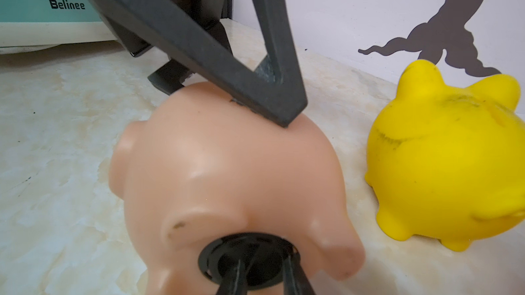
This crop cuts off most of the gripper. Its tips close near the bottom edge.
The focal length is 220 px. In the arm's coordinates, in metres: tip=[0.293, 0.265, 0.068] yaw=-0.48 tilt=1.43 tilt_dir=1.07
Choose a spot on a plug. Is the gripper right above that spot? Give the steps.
Plug: pixel (208, 258)
Going straight down, the gripper lands at: (265, 274)
Error right in the image ≈ -0.022 m
Error up in the image ≈ -0.003 m
Image right, in the arm's axes = (cos(yaw), sin(yaw)) = (cos(-0.48), sin(-0.48)) = (0.887, -0.462)
Image up, in the arm's axes = (-sin(yaw), cos(yaw)) = (0.462, 0.887)
Move = error right × image right + error up × image up = -0.022 × (0.887, -0.462) + (-0.003) × (0.462, 0.887) = (-0.021, 0.008) m
Target = tip + move = (0.293, 0.265) + (-0.021, 0.008) = (0.272, 0.273) m
Length of the move = √((-0.021)² + 0.008²) = 0.022 m
Lined up (within 0.02 m)? 0.022 ≥ 0.02, so no
